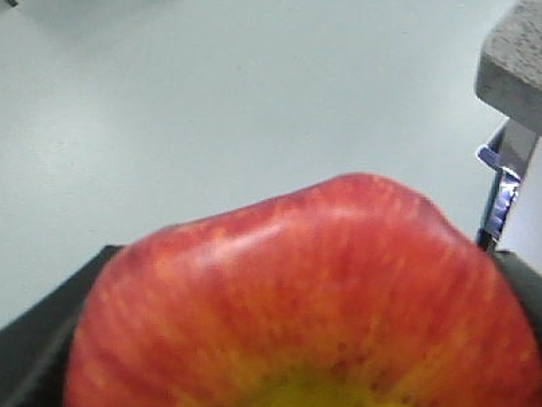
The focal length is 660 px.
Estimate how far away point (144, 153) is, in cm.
126.4
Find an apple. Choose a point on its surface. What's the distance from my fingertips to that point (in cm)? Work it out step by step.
Where the fingertips would meet: at (314, 293), depth ~ 12.0 cm
Apple: at (306, 347), depth ~ 8.1 cm
Ahead = object depth - fingertip depth = 8.1 - 12.0 = -3.9 cm
Right of the fingertips ~ -0.1 cm
Down from the fingertips ~ -0.3 cm
Straight-line distance = sqrt(ahead**2 + right**2 + down**2) = sqrt((-3.9)**2 + (-0.1)**2 + (-0.3)**2) = 3.9 cm
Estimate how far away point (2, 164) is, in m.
1.291
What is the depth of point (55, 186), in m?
1.254
